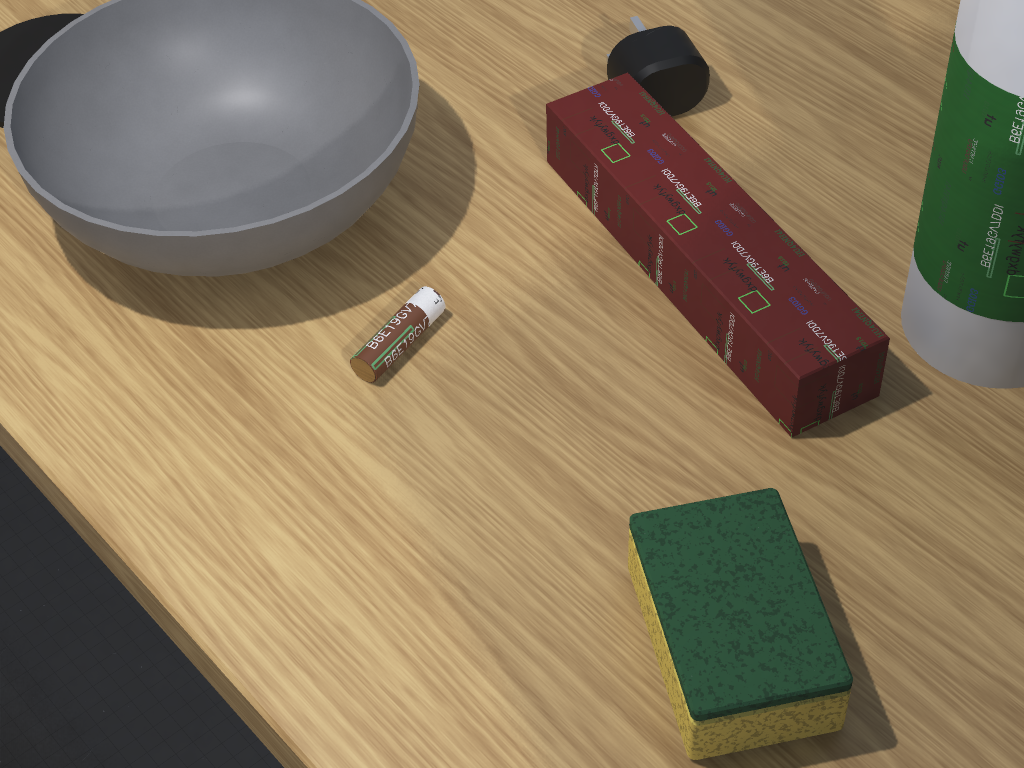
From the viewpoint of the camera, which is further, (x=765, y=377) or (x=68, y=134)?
(x=68, y=134)

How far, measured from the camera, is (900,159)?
2.737 ft

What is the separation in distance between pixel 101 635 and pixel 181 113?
3.140 ft

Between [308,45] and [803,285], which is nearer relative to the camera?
[803,285]

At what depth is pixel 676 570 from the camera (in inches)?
25.14

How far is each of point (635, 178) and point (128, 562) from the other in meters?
0.273

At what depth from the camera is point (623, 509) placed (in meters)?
0.700

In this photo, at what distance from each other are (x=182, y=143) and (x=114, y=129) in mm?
33

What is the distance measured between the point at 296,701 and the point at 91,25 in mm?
358

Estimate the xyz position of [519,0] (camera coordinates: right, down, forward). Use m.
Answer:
(0.004, -0.202, 0.927)

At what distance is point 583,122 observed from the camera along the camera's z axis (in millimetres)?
802

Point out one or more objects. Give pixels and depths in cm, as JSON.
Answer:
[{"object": "sponge", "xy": [737, 624], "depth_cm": 62.2}, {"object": "bowl", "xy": [213, 128], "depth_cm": 85.6}]

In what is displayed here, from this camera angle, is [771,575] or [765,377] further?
[765,377]

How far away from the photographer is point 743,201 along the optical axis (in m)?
0.764

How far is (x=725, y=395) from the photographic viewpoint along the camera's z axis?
738 millimetres

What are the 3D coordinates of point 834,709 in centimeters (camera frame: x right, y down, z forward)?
(11.3, 11.4, 61.6)

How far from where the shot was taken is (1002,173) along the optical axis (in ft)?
2.152

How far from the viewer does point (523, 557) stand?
26.99 inches
